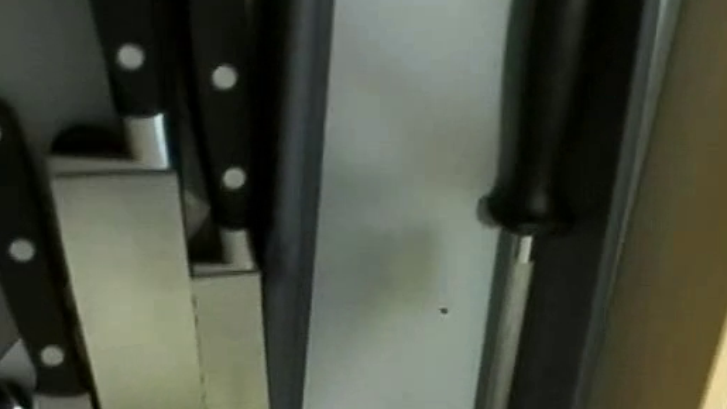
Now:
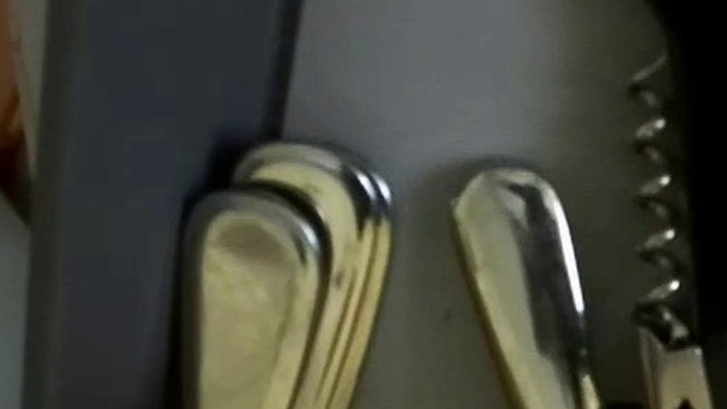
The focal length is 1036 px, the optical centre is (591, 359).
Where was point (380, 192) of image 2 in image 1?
out of view
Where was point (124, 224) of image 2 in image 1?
out of view
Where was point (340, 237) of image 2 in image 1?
out of view
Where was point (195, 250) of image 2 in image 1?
out of view
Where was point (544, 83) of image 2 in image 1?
out of view
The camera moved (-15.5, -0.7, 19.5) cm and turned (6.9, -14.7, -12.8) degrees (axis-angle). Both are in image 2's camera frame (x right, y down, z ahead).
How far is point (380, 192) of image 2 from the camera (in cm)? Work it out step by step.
Match in image 1: out of view, so can't triangulate
Depth by eye ≈ 17.9 cm
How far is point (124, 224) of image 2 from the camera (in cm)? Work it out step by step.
Match in image 1: out of view, so can't triangulate
Depth by eye ≈ 15.8 cm
